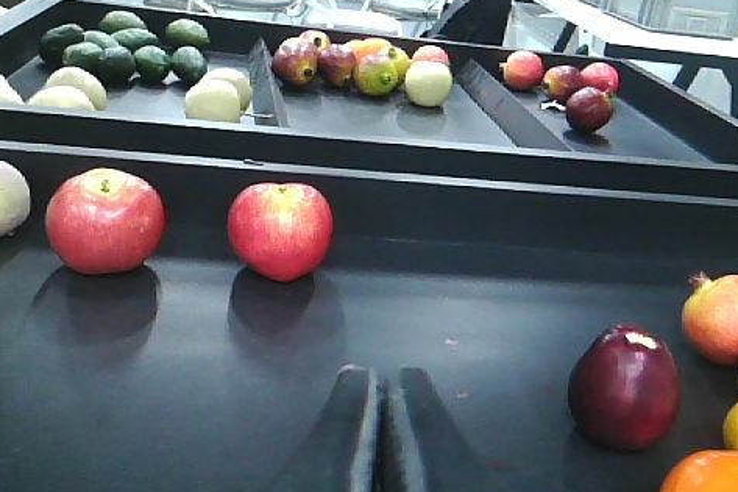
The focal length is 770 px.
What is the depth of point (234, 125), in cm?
91.2
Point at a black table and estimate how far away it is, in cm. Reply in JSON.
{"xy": [167, 397], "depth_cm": 55.6}
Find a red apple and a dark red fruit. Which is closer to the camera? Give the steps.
Red apple: pixel (105, 221), depth ≈ 66.1 cm
Dark red fruit: pixel (626, 385), depth ≈ 53.4 cm
Compare the depths: 53.4 < 66.1
Closer to the camera: dark red fruit
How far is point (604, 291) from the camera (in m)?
0.80
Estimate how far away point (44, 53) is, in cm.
127.7
